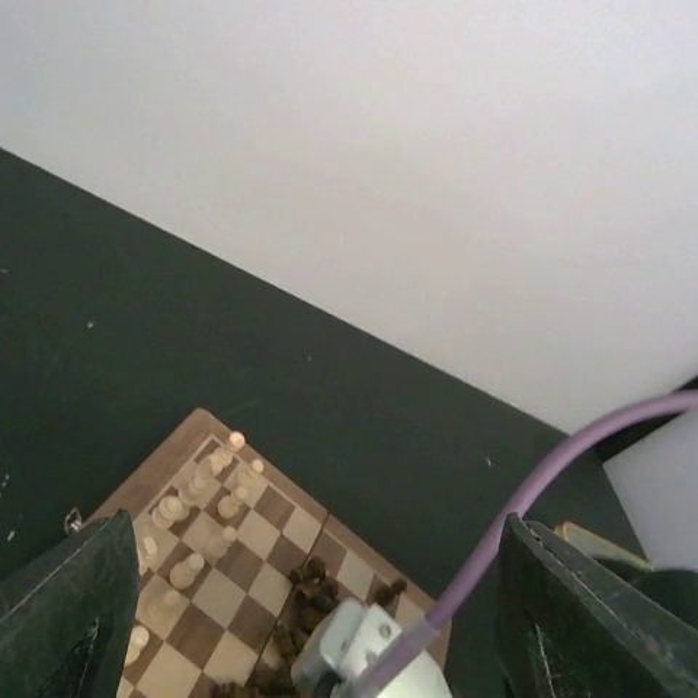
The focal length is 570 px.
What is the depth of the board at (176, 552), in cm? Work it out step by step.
Physical size ≈ 15.5 cm
Edges: (116, 492), (277, 653)
Apparent size = √((277 − 116)² + (653 − 492)²) = 228 px
Depth = focal length × physical size ÷ apparent size = 570 × 15.5 ÷ 228 = 38.8 cm
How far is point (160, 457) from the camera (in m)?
0.430
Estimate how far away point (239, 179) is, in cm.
66.1
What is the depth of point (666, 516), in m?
0.886
